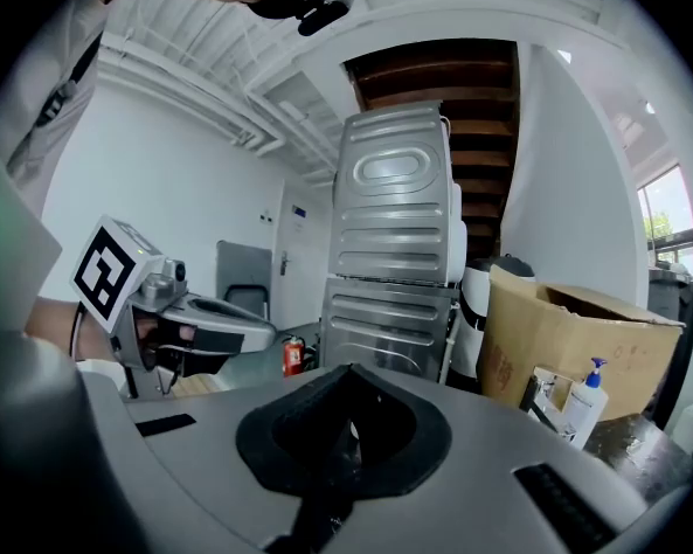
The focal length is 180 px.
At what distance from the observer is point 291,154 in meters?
2.044

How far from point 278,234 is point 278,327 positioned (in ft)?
4.076

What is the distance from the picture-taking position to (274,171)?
194.8cm

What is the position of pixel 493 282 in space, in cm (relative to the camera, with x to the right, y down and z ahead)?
(58.7, 1.9, 58.6)

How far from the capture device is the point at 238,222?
1.652m

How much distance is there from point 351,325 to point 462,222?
57.8 centimetres

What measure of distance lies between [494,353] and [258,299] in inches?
75.48

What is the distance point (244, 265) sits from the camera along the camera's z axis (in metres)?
1.577

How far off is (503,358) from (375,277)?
496mm

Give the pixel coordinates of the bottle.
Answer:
[582,410]

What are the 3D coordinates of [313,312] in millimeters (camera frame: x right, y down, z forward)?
(-553, 602, 2920)

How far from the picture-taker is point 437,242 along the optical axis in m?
0.549

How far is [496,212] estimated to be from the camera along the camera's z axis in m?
1.388

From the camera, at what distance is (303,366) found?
40.26 inches

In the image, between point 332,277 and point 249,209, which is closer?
point 332,277

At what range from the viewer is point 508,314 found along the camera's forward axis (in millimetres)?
417

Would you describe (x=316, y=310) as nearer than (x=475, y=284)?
No
